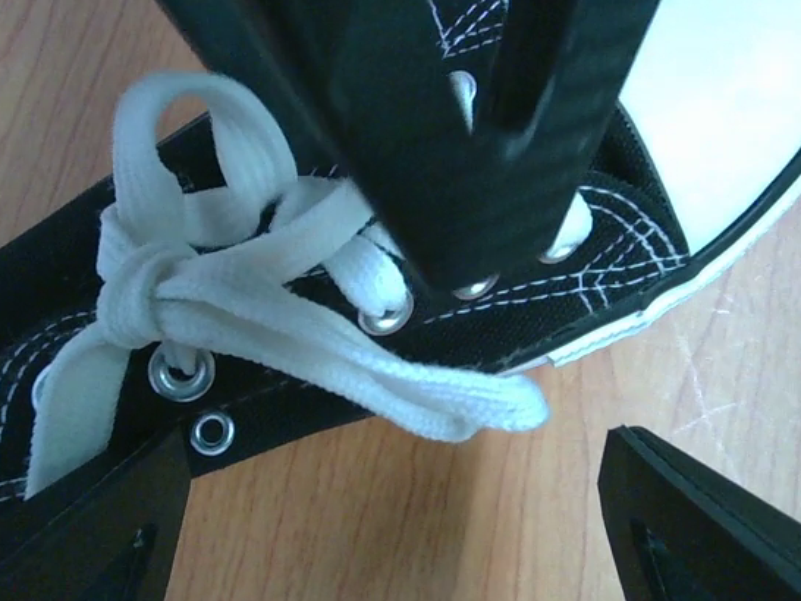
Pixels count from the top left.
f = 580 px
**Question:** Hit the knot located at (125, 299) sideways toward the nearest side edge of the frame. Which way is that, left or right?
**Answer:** Left.

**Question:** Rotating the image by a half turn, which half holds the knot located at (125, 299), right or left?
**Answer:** Right.

